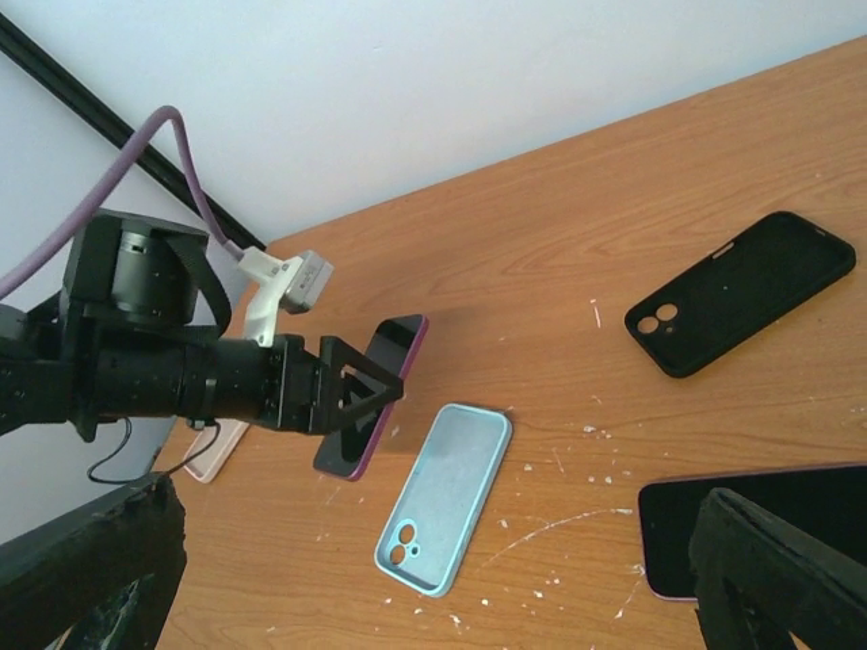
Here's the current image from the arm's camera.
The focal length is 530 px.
The phone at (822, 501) lies, in relation to the light-blue case at (423, 542), on the right side of it in the image.
The vertical direction in the image that takes the gripper toward the phone is down.
